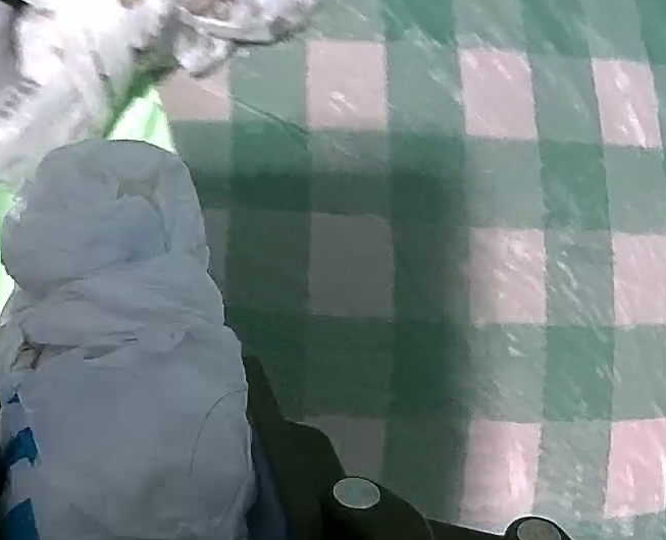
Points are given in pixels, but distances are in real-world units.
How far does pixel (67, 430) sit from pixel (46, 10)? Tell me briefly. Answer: Pixel (46, 10) and pixel (67, 430) are 15.0cm apart.
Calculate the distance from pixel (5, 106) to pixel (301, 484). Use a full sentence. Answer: The actual distance between pixel (5, 106) and pixel (301, 484) is close to 15.3cm.
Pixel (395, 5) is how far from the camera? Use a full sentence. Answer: From the look of it, pixel (395, 5) is 23.2cm from the camera.
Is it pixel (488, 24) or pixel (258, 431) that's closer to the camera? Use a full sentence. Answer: Of pixel (488, 24) and pixel (258, 431), the lower depth value goes to pixel (258, 431).
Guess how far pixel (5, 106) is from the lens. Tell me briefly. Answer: In this image, the depth of pixel (5, 106) is roughly 17.2cm.
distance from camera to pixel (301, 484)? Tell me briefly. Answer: The range from the camera to pixel (301, 484) is 8.6cm.
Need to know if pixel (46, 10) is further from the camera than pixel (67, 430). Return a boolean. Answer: True
